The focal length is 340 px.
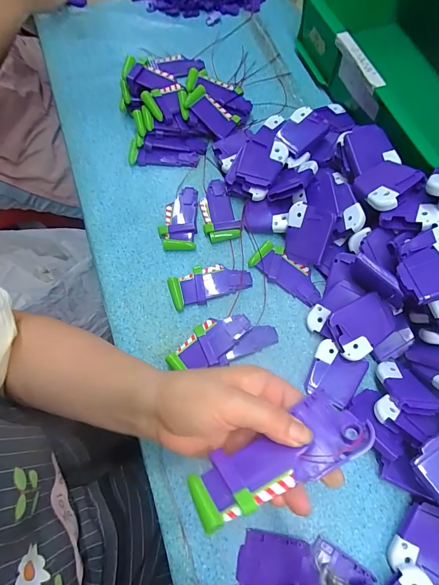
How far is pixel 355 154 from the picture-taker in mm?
375

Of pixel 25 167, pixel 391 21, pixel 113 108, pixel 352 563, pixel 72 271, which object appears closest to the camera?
pixel 352 563

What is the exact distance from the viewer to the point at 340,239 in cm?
38.4

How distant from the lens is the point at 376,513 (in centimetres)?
27.4

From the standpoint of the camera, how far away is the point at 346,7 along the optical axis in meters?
0.529

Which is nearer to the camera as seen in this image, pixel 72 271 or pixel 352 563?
pixel 352 563

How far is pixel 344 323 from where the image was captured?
32.5cm

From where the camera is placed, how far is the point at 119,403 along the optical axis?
247 mm

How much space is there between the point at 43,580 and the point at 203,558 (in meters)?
0.122

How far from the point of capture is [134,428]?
0.813 ft

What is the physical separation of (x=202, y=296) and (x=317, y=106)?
1.055 ft

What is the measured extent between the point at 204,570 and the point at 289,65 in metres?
0.654

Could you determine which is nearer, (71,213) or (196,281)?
(196,281)

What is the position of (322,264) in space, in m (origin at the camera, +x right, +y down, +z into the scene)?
(0.119, -0.027, 0.376)

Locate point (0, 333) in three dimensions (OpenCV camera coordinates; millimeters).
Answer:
(-173, 37, 283)

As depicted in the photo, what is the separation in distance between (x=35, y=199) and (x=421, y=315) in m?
0.771

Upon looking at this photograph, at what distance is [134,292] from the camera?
39.3 centimetres

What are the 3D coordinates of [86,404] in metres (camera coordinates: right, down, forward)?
(-0.103, 0.092, 0.268)

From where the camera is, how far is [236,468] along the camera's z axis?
0.211 m

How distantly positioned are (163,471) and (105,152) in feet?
1.346

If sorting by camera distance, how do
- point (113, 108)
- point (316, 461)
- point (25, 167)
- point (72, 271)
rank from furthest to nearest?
point (72, 271)
point (25, 167)
point (113, 108)
point (316, 461)

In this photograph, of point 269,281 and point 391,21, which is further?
point 391,21

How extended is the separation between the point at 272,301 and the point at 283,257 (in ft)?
0.182
